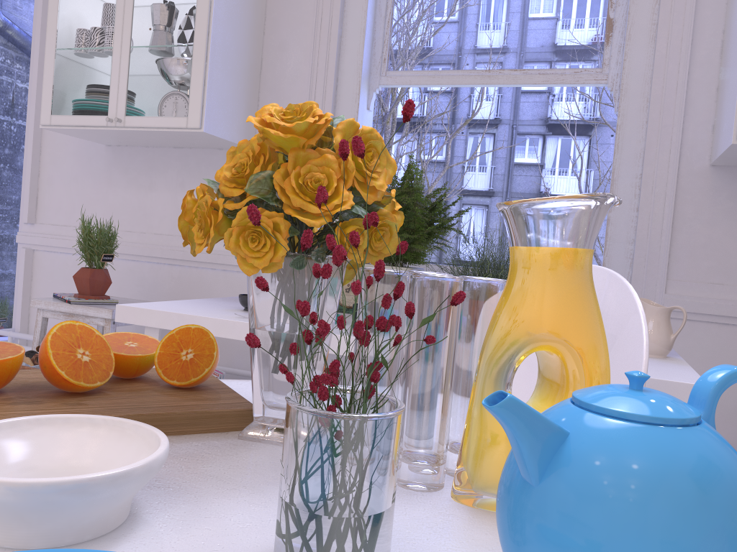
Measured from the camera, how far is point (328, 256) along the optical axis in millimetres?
624

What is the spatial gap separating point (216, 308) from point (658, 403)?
1711 mm

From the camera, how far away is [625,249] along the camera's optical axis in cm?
233

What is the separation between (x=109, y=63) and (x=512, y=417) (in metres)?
2.69

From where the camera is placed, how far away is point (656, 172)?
7.42 feet

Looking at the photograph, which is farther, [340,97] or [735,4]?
[340,97]

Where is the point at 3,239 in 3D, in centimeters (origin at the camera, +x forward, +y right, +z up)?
(406, -232, 23)

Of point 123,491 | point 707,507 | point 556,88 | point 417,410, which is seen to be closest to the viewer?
point 707,507

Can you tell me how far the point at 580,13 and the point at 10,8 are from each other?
3457 millimetres

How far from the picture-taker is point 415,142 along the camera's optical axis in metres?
6.02

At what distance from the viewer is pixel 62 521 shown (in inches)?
15.4

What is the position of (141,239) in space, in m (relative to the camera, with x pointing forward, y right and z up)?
(3.01, -1.07, 0.17)

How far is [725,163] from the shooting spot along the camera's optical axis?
2.15 m

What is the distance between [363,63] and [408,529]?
96.9 inches

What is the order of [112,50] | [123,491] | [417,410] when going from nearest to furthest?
[123,491]
[417,410]
[112,50]

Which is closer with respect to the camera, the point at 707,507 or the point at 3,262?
the point at 707,507

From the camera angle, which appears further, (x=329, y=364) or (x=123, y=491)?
(x=329, y=364)

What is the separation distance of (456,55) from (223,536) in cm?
252

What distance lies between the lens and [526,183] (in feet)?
18.6

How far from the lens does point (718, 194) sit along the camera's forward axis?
220cm

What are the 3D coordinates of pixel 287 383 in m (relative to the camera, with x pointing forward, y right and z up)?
(0.64, -0.08, -0.11)

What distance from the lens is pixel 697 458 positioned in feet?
1.02

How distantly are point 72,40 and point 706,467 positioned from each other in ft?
9.60
